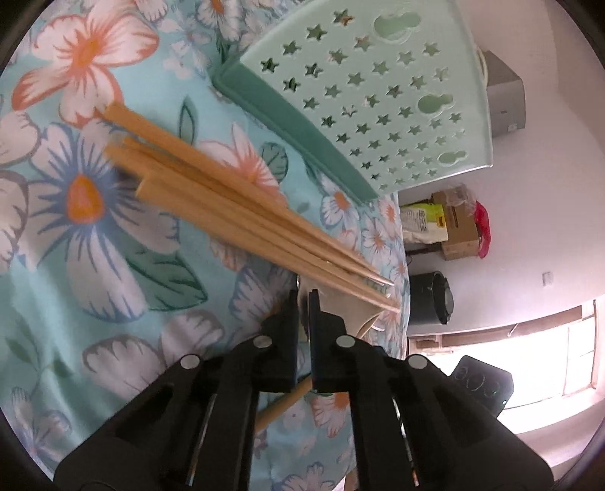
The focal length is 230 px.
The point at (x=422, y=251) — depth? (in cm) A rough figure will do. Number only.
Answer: 173
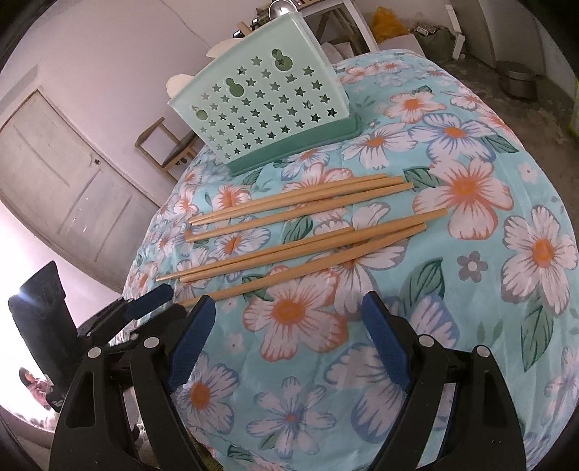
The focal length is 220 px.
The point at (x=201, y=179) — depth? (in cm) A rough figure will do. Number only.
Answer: 32
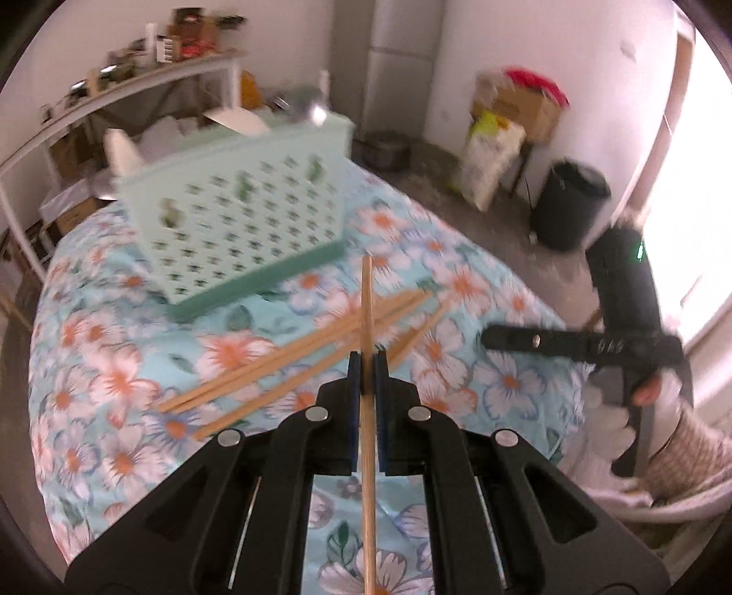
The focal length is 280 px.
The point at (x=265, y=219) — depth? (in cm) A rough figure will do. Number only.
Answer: 22
